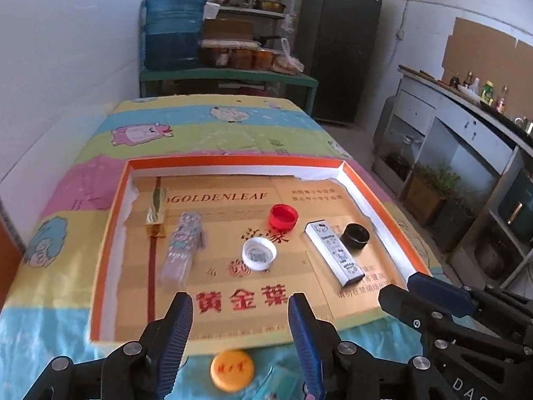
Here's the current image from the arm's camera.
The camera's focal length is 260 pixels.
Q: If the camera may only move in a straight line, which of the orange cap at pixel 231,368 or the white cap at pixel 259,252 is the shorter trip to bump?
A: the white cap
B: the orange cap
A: B: the orange cap
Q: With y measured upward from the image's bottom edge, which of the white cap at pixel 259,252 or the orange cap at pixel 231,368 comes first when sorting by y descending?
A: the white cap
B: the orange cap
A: A: the white cap
